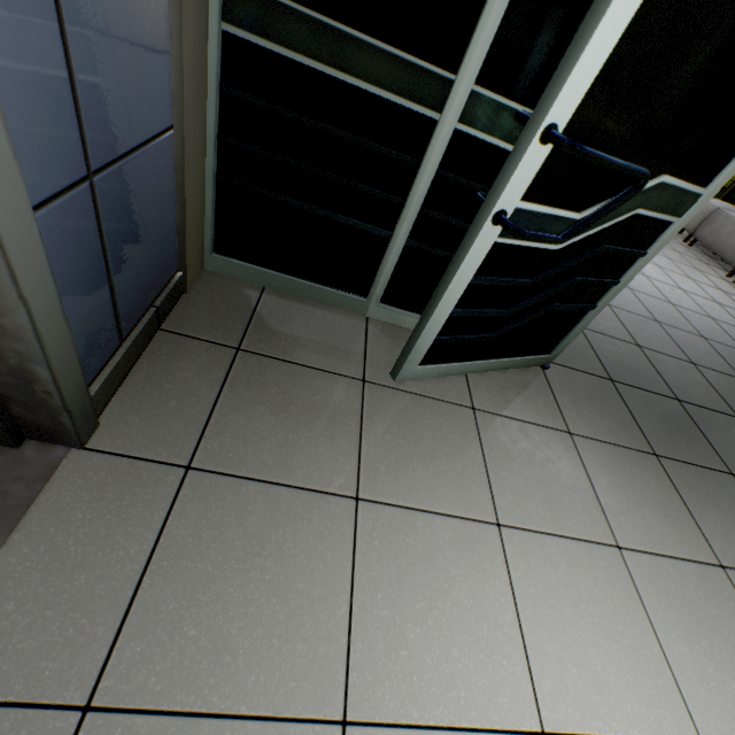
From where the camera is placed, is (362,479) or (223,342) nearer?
(362,479)

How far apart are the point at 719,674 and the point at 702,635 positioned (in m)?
0.10

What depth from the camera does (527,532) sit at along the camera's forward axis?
126cm

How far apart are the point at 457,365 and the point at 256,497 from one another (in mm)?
998

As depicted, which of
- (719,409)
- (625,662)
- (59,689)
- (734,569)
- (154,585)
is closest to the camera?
(59,689)

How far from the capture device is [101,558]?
84cm

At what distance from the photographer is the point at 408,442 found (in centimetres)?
135

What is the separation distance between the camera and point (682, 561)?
140 centimetres

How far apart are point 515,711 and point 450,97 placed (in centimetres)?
173

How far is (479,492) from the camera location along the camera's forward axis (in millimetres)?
1308

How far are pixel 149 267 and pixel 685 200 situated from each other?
1875 mm

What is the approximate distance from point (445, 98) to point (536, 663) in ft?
5.56

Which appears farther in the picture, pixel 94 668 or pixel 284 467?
pixel 284 467

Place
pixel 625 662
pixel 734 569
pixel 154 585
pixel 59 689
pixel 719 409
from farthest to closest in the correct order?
pixel 719 409 > pixel 734 569 > pixel 625 662 > pixel 154 585 > pixel 59 689

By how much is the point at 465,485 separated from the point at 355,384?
0.55 meters

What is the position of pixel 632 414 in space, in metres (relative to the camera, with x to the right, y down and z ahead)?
(1.42, 0.25, 1.98)

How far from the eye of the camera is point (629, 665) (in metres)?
1.07

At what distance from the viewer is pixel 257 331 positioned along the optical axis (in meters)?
1.49

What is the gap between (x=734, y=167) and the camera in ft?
4.23

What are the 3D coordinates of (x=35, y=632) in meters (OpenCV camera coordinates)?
(-0.66, 0.53, 0.73)

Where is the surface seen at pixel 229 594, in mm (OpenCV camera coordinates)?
(-329, 539, 873)

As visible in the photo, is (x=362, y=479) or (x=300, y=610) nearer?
(x=300, y=610)

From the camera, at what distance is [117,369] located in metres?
1.09
